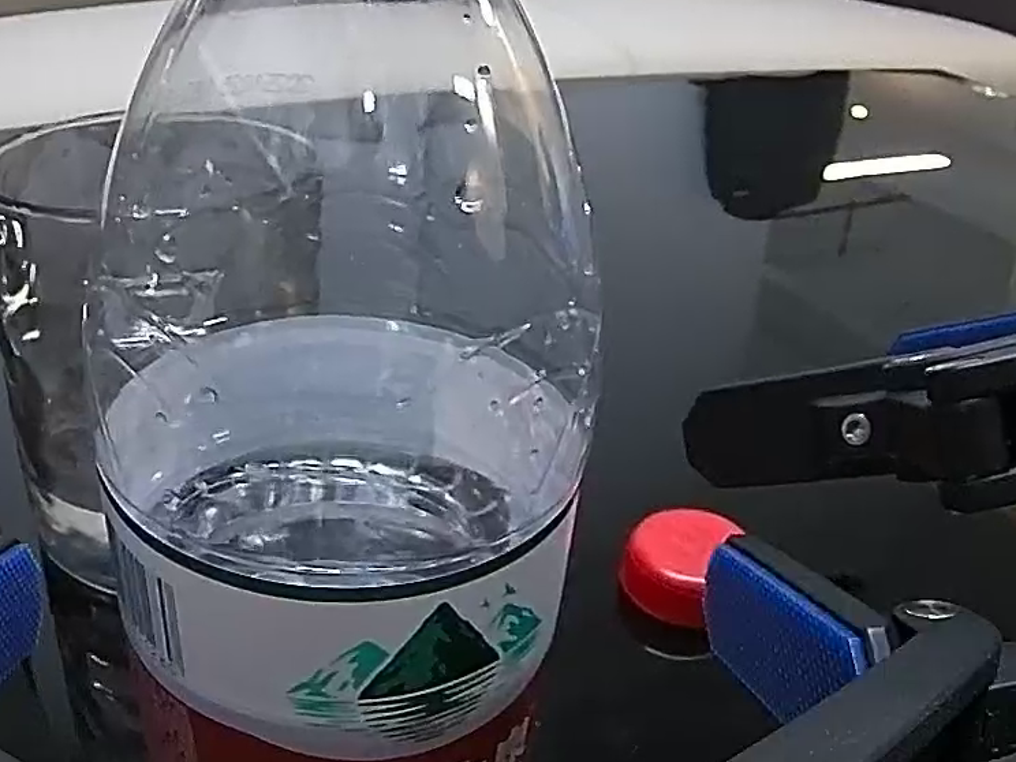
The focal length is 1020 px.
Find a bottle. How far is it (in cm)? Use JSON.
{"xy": [346, 292], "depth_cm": 9.8}
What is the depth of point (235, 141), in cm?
9.8
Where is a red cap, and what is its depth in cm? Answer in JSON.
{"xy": [672, 545], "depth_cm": 23.3}
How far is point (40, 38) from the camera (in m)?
1.022
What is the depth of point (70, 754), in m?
0.182
